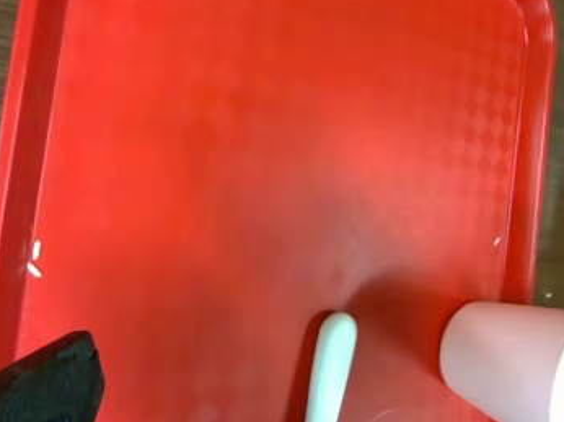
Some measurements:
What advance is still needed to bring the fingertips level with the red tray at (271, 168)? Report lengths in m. ~0.153 m
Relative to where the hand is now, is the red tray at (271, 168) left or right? left
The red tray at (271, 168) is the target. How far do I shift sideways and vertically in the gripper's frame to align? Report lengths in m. left by 0.041 m, down by 0.035 m
